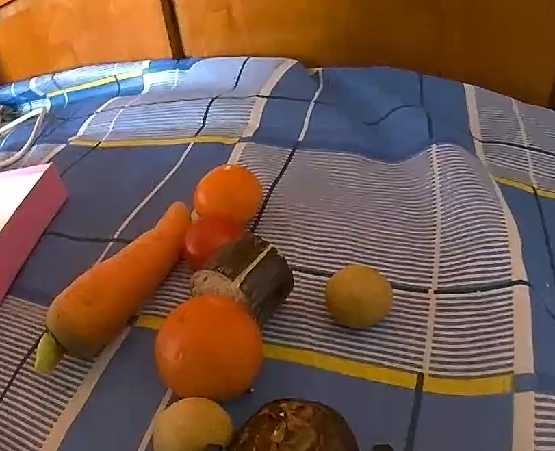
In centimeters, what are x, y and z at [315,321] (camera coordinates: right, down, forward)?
(1.6, 4.0, 17.2)

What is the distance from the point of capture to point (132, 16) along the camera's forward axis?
0.415m

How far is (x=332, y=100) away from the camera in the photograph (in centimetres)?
31.8

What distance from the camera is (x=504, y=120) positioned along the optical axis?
290 millimetres

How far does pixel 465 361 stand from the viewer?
0.145 m

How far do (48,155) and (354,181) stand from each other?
0.855 feet

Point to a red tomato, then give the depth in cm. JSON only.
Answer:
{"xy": [208, 239], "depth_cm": 19.2}

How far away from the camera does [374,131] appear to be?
0.944 ft

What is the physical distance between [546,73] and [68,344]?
43.1 centimetres

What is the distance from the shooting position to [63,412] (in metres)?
0.145

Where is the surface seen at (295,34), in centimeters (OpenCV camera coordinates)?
(1.5, -19.4, 39.1)

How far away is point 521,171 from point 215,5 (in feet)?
1.063

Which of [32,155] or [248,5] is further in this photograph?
[248,5]

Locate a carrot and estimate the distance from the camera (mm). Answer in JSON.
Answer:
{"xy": [122, 289], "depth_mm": 172}

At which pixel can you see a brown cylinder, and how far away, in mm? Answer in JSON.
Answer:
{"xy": [247, 276], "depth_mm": 154}

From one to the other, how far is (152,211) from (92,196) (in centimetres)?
5.9

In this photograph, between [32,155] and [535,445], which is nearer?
[535,445]

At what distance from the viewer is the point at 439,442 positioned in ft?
0.402

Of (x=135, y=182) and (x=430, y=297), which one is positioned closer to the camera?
(x=430, y=297)

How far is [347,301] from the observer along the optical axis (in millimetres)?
160
